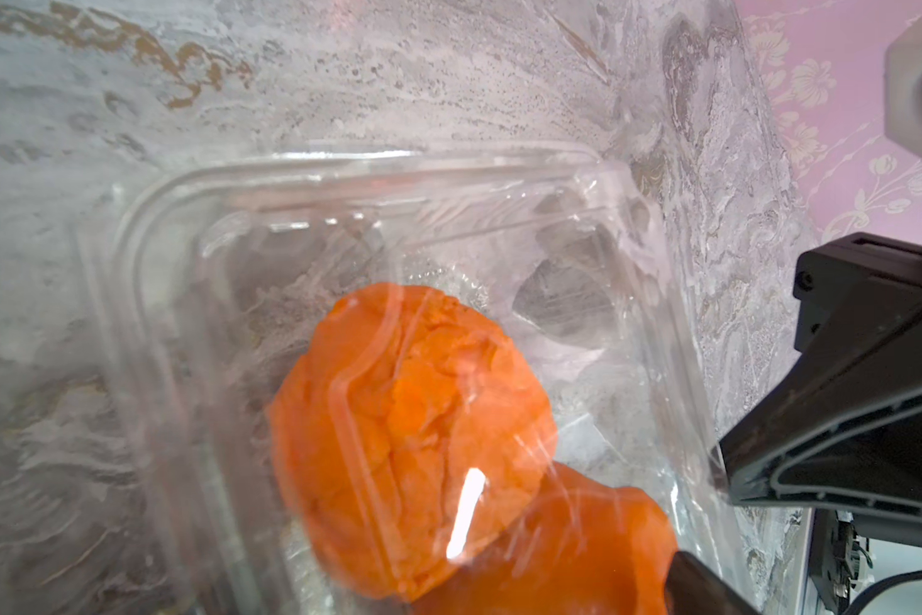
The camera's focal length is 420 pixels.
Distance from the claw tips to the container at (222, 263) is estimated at 3.9 inches.
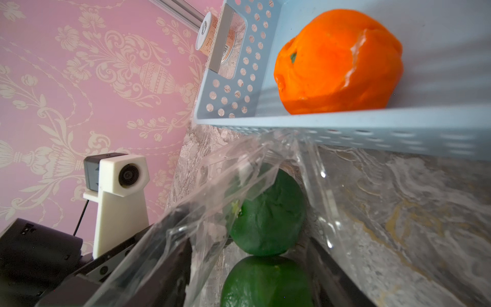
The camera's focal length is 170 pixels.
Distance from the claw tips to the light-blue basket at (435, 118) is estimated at 3.7 inches.
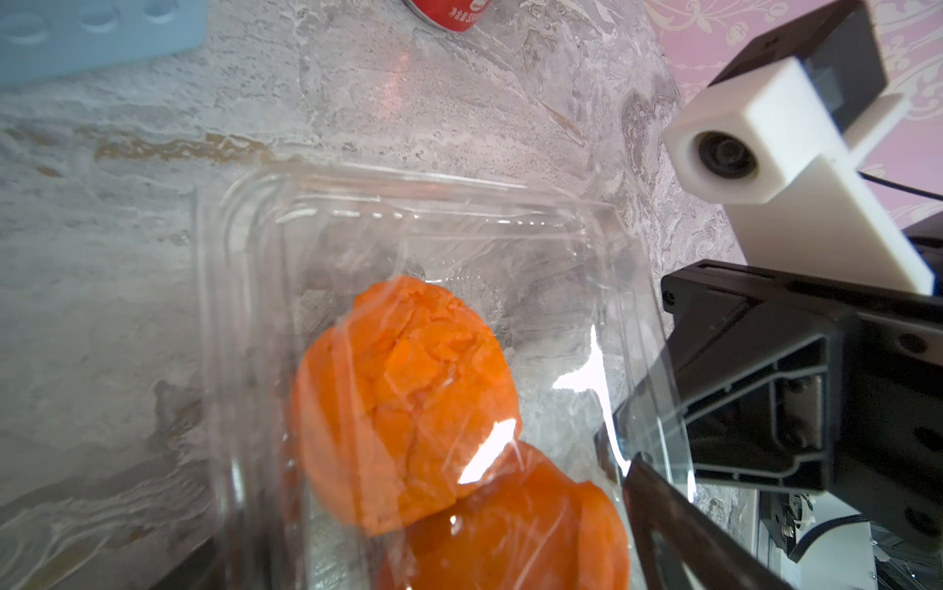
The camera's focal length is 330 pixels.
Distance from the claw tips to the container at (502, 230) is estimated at 5.3 inches.
